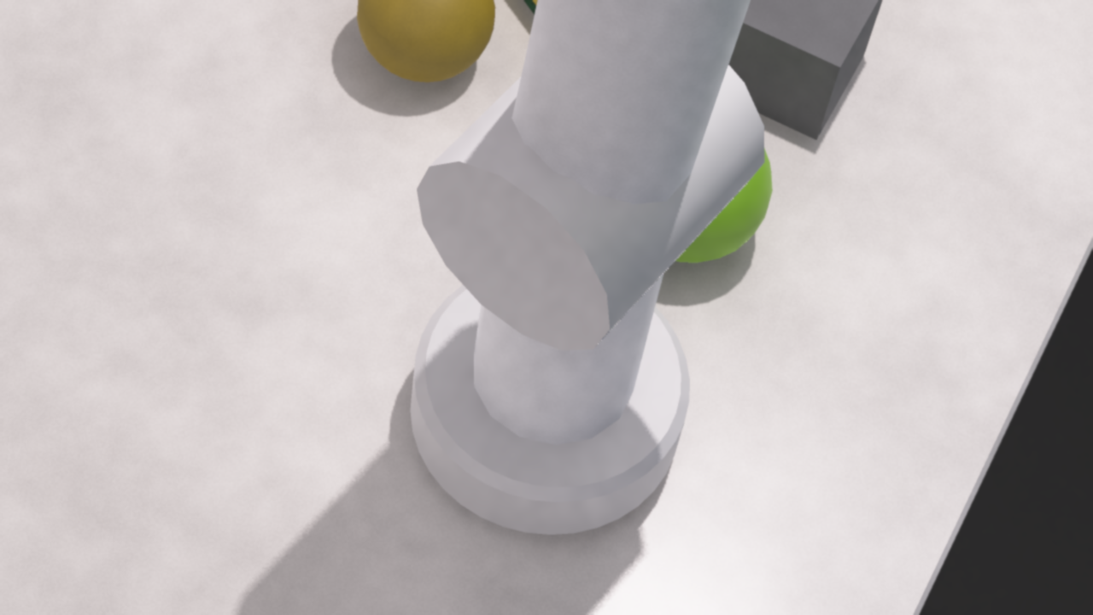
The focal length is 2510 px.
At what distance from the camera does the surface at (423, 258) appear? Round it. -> around 100cm
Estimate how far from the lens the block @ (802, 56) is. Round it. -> around 101cm
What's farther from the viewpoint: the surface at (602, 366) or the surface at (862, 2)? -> the surface at (862, 2)
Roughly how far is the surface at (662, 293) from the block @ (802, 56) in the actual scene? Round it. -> around 11cm
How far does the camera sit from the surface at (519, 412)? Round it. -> around 91cm
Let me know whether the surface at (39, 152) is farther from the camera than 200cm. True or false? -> false
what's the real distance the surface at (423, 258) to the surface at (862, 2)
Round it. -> around 21cm
